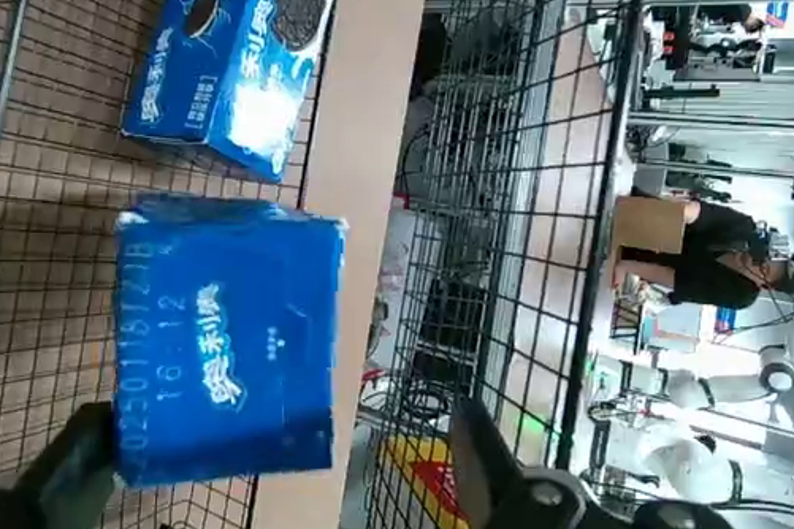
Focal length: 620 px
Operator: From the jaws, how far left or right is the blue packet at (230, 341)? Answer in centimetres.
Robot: Should be 1.1 centimetres left.
